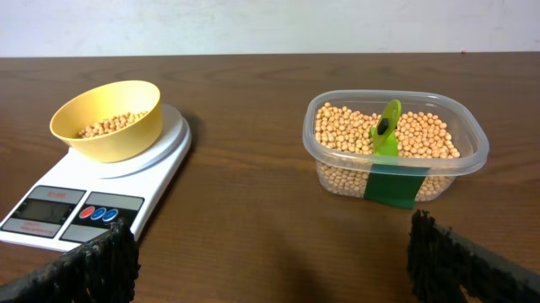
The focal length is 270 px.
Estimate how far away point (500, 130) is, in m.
0.34
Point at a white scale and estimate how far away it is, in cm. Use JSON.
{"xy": [89, 193], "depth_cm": 29.1}
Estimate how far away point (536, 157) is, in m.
0.30
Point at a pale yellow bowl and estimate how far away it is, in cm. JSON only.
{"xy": [116, 98], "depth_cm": 35.1}
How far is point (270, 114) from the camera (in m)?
0.41
